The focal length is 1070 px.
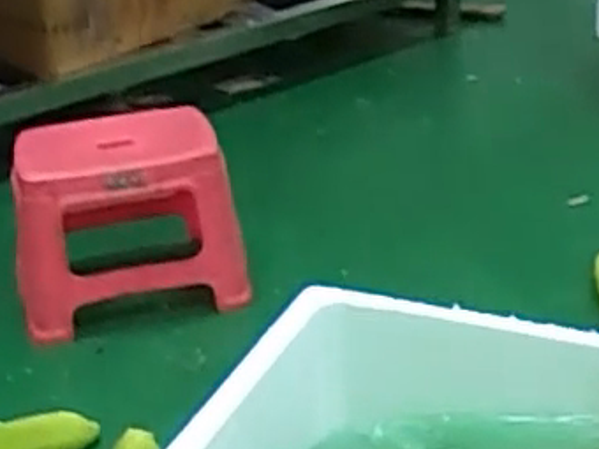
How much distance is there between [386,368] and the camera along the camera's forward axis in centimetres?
102.5

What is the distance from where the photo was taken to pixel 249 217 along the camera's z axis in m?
1.98

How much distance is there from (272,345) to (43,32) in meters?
1.33

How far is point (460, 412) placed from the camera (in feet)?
3.33

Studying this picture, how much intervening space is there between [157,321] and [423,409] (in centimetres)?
70.0

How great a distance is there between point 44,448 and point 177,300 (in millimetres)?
385

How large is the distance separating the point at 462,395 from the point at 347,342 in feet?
0.39

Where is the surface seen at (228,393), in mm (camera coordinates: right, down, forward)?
(-59, 140, 887)

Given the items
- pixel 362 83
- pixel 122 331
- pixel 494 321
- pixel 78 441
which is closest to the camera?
pixel 494 321

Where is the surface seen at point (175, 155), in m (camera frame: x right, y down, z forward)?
(-0.182, -0.101, 1.575)

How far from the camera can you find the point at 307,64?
2762 mm

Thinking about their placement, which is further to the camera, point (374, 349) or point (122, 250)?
point (122, 250)

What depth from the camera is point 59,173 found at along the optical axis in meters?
1.57

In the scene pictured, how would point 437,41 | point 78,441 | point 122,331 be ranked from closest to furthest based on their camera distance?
1. point 78,441
2. point 122,331
3. point 437,41

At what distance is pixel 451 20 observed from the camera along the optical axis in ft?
9.47

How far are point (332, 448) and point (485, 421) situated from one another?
15.1 centimetres

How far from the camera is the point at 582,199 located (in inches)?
75.95

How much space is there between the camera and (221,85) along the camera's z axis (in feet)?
7.78

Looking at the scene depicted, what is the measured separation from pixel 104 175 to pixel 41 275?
0.609 ft

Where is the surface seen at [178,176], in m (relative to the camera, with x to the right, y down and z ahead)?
(-0.178, -0.070, 1.588)

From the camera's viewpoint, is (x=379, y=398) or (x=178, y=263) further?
(x=178, y=263)

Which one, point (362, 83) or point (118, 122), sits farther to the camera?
point (362, 83)

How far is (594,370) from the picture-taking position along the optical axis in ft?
3.14
